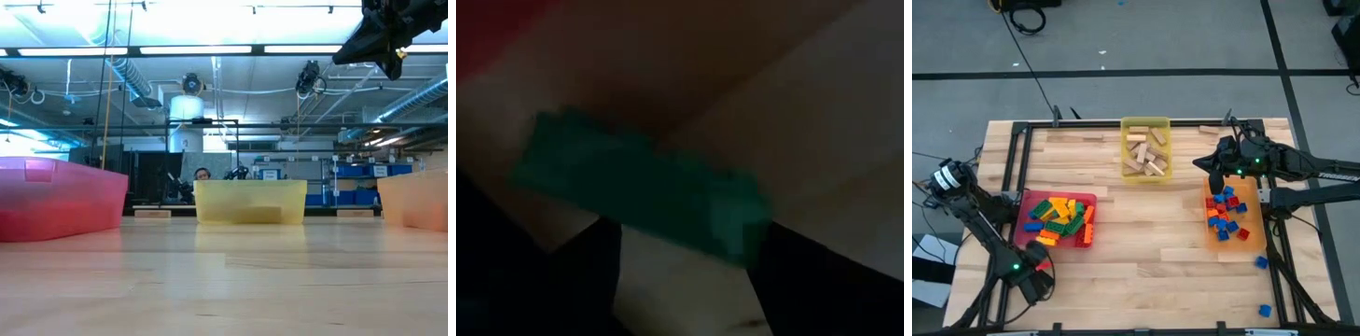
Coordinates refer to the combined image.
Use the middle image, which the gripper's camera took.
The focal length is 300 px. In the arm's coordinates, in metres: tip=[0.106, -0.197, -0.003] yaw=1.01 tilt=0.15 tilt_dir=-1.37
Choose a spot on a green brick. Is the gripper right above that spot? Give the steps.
Green brick: pixel (645, 190)
Spot straight below the gripper: (683, 209)
Error right in the image ≈ -0.012 m
Error up in the image ≈ 0.022 m
Image right, in the arm's axes = (cos(yaw), sin(yaw)) = (cos(1.01), sin(1.01)) = (0.532, 0.847)
Image up, in the arm's axes = (-sin(yaw), cos(yaw)) = (-0.847, 0.532)
Move = error right · image right + error up · image up = -0.012 · (0.532, 0.847) + 0.022 · (-0.847, 0.532) = (-0.025, 0.002) m
Goal = tip + move = (0.106, -0.197) + (-0.025, 0.002) = (0.081, -0.195) m
Distance to move = √((-0.025)² + 0.002²) = 0.025 m
Lined up (within 0.02 m)? 0.025 ≥ 0.02, so no
